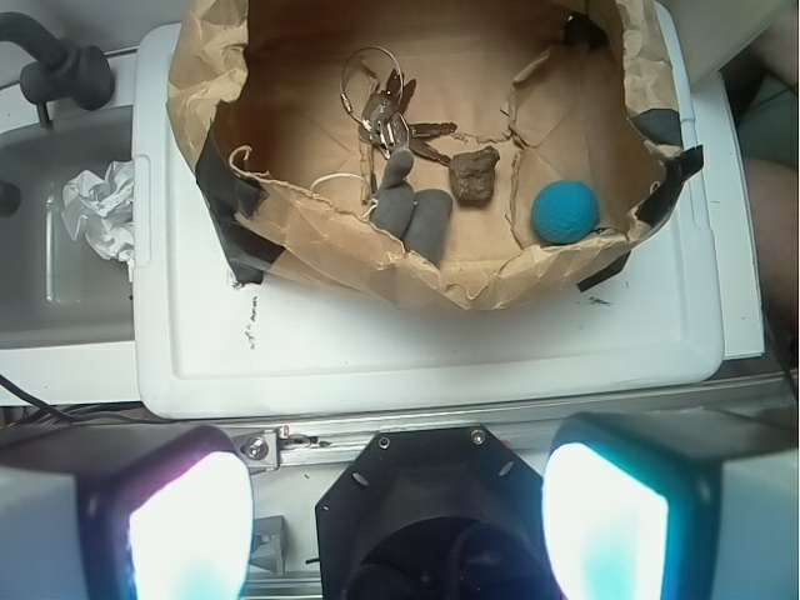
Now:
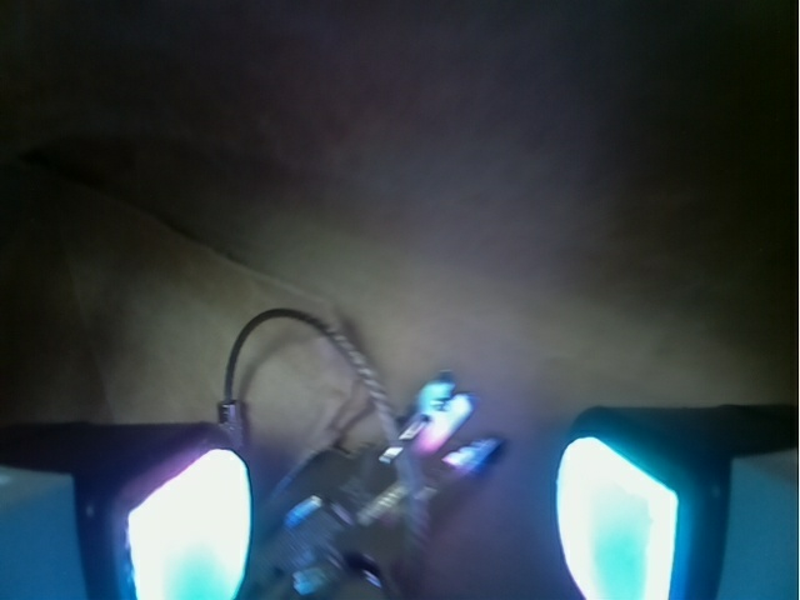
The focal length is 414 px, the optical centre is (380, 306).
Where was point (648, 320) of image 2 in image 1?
[436, 36]
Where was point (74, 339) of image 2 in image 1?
[285, 105]
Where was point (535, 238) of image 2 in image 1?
[401, 26]
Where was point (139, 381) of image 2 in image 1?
[312, 106]
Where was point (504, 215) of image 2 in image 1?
[391, 23]
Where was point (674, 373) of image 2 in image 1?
[448, 46]
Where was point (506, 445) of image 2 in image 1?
[415, 79]
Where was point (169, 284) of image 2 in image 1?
[308, 78]
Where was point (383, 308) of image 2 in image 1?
[370, 60]
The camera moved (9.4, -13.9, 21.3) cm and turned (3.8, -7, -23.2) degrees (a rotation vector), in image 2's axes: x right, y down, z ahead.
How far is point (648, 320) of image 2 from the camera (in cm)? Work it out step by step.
Same point in image 1: (436, 36)
Lens distortion: too large to triangulate
Estimated depth: about 7.5 cm
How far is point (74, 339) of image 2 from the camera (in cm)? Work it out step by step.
Same point in image 1: (285, 105)
Lens distortion: too large to triangulate
Estimated depth: about 8.8 cm
